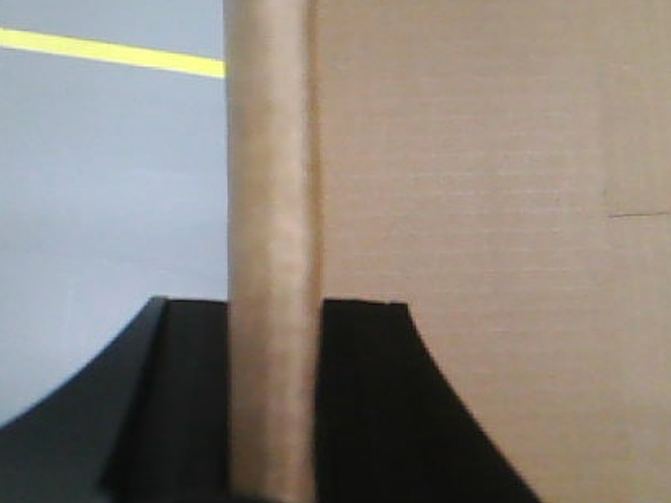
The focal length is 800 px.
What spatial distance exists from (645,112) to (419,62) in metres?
0.093

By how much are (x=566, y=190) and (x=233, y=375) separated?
24.9cm

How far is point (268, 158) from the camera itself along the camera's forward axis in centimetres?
9.1

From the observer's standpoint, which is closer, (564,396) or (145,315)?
(145,315)

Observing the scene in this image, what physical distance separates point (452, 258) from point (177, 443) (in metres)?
0.233

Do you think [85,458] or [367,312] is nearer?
[85,458]

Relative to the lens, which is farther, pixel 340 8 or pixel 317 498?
pixel 340 8

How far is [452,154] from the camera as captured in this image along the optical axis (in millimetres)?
310

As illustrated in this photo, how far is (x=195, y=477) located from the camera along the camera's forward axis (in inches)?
3.18

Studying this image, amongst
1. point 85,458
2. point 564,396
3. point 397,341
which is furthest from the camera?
point 564,396

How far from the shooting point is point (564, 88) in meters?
0.320

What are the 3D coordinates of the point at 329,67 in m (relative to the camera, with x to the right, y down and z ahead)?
(-0.002, -0.072, 0.311)

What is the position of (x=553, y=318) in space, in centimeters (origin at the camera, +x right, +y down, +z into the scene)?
(8.1, 2.5, 31.4)

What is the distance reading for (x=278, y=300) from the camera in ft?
0.305

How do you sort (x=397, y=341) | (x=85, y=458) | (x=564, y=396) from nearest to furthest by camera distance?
(x=85, y=458), (x=397, y=341), (x=564, y=396)

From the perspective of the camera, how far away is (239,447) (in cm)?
9.1

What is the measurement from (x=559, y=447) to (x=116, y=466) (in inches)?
10.44

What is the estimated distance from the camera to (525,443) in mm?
314

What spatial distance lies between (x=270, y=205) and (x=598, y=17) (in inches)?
10.86

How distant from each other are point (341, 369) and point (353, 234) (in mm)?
213

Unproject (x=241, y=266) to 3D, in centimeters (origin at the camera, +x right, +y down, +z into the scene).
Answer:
(-1.1, 0.2, 9.5)

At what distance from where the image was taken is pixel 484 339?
1.019 feet

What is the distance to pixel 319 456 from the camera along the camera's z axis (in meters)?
0.087
